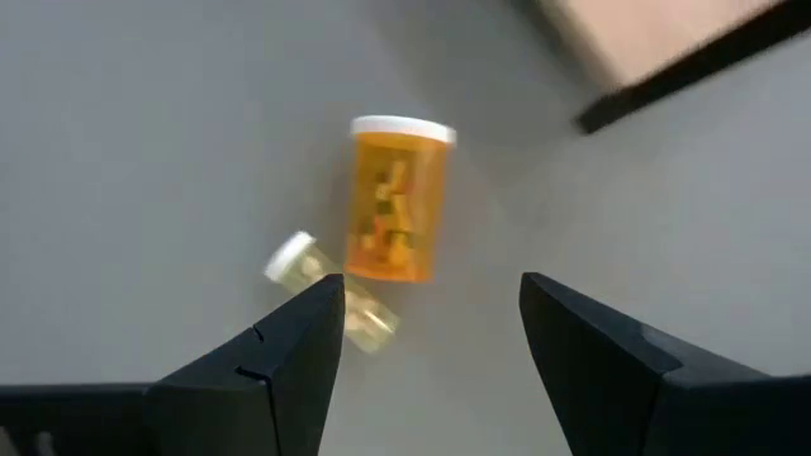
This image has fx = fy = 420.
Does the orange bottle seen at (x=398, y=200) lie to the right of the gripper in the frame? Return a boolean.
False
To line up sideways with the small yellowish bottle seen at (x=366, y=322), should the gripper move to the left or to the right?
left
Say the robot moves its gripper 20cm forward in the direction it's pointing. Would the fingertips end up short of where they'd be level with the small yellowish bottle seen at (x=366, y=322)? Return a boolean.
False
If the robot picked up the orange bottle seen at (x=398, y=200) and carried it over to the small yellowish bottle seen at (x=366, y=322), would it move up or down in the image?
down
